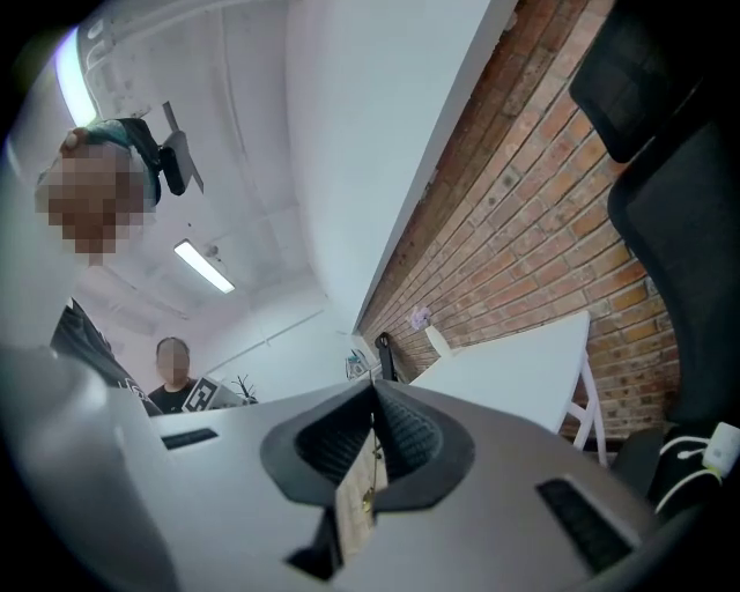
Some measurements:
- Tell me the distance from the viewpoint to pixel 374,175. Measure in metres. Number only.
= 0.693
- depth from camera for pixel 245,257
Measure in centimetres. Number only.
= 238.6
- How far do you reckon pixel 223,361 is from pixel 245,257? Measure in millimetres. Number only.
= 2037
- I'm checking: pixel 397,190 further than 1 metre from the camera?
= no
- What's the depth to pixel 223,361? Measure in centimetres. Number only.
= 261.4
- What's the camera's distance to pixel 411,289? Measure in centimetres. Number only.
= 114.5
